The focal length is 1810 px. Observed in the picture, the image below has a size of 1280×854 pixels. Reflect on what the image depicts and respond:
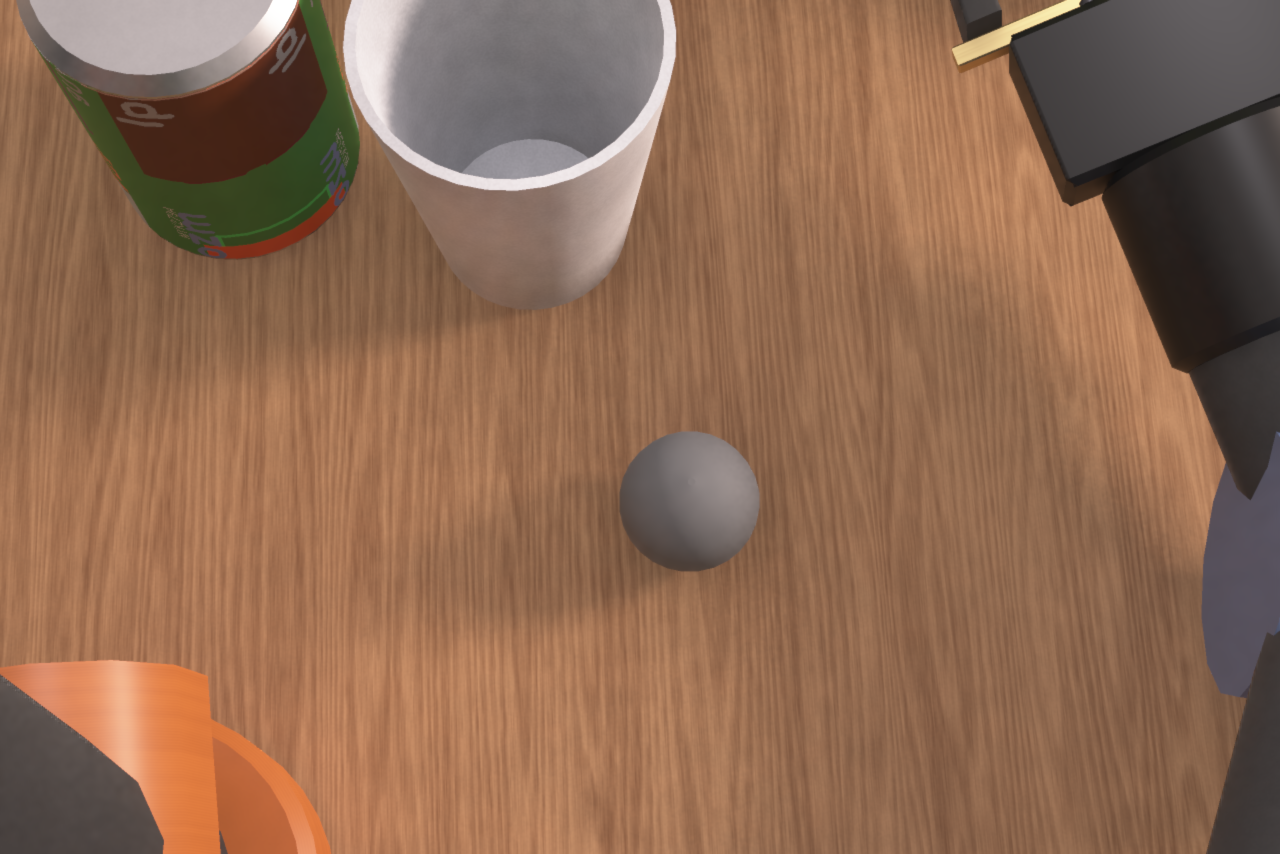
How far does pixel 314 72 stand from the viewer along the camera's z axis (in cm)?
49.2

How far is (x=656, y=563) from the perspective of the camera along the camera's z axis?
50.8 cm

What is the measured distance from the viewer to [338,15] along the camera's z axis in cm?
58.2

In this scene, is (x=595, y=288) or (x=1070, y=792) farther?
(x=595, y=288)

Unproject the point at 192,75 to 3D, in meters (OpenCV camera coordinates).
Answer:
(-0.112, -0.088, 0.453)

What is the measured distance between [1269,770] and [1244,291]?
127 millimetres

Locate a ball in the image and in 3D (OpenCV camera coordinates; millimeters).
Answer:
(689, 501), at (13, 20, 491)

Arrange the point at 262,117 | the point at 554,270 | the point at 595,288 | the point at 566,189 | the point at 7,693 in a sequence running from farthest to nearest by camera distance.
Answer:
the point at 595,288
the point at 554,270
the point at 262,117
the point at 566,189
the point at 7,693

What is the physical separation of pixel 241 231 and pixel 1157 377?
27.6 cm

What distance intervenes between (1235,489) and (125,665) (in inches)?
11.58

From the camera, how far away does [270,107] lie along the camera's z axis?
0.480m

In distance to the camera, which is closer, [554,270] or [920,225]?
[554,270]

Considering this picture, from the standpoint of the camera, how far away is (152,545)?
0.527 metres

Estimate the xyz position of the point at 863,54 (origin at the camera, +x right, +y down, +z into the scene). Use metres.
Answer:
(0.071, -0.119, 0.578)

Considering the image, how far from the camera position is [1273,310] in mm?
459

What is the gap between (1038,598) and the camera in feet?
1.717

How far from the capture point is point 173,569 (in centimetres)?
52.5

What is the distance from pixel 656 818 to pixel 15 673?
0.191 metres
